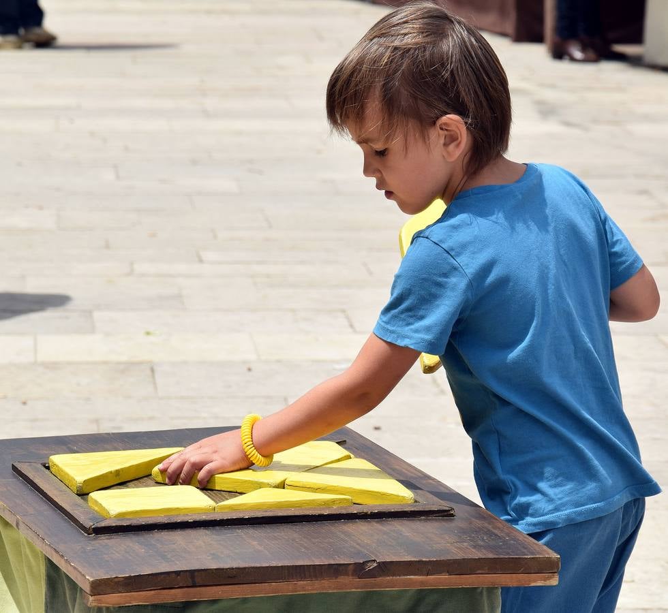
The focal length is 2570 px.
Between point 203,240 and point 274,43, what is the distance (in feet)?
58.0

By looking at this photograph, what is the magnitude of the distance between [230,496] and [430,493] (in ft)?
1.15

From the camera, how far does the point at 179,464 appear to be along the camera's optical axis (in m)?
4.49

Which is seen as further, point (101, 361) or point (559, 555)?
point (101, 361)

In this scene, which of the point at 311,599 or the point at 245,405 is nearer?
the point at 311,599

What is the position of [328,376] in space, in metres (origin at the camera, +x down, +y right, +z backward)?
(0.27, -0.02, -10.05)

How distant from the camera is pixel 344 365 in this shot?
1037cm

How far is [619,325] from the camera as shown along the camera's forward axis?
11.9 metres

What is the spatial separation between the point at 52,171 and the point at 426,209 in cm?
1346

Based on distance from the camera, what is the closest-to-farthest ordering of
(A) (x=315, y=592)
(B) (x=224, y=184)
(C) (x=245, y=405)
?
(A) (x=315, y=592) → (C) (x=245, y=405) → (B) (x=224, y=184)

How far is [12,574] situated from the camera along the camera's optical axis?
4879mm

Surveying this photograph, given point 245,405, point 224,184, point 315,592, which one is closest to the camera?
point 315,592

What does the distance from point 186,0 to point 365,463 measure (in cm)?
3889

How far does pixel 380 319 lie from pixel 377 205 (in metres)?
12.3

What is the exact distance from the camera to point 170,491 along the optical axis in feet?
14.0

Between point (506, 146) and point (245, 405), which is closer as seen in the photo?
point (506, 146)

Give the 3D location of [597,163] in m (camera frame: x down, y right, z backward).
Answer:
(-1.07, 1.96, -19.17)

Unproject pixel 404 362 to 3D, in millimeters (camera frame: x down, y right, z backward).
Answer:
(91, 114, -4152)

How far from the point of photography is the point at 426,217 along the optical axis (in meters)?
4.98

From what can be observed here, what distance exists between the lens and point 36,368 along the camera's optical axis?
10.2 meters

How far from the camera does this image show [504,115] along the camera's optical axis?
4164mm

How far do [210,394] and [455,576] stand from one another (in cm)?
579

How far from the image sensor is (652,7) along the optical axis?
27859mm
